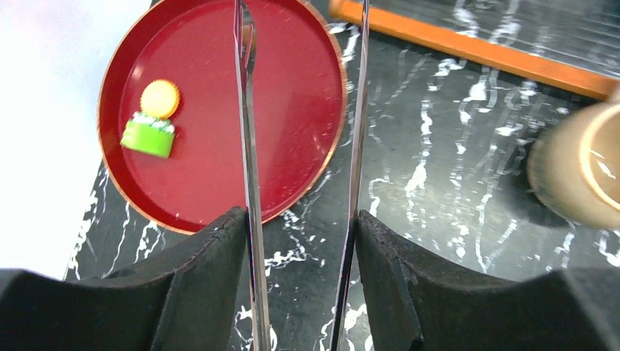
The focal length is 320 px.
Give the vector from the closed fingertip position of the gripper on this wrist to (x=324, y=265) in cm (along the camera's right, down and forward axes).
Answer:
(2.4, 7.4, 18.8)

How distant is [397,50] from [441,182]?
15.3cm

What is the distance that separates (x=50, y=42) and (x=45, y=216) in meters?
0.211

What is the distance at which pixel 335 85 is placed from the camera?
34.7cm

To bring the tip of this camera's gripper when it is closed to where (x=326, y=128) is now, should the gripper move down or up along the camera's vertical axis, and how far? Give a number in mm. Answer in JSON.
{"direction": "up", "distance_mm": 73}

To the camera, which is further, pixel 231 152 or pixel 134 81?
pixel 134 81

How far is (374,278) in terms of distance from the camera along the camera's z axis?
0.108m

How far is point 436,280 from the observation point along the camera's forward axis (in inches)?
2.67

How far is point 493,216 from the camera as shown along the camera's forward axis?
311 millimetres

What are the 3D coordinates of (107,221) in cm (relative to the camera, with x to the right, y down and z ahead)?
(-24.8, 5.4, 39.4)

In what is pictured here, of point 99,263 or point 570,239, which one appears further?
point 99,263

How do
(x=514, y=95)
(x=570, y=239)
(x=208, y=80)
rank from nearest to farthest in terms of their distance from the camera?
(x=570, y=239) < (x=514, y=95) < (x=208, y=80)

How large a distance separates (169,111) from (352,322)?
315mm

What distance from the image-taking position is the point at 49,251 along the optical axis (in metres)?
0.406

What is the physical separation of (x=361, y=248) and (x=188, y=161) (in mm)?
301

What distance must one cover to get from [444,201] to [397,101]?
4.60 inches

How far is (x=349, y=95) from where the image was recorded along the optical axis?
0.351m

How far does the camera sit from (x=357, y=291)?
0.327m

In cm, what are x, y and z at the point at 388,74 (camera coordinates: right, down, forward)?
(9.3, -11.5, 34.6)

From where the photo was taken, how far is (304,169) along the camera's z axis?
34.7cm

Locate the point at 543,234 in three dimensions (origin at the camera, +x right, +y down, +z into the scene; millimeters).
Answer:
(230, 54, 300)

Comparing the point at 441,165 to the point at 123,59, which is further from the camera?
the point at 123,59

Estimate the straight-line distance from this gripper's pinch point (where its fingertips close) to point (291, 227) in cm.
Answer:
20.2

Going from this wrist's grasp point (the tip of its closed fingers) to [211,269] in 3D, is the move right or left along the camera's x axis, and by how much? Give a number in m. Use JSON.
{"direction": "left", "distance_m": 0.026}

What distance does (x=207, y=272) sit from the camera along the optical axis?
91mm

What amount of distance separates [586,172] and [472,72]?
0.504 ft

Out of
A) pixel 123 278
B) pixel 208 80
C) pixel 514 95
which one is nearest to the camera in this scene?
pixel 123 278
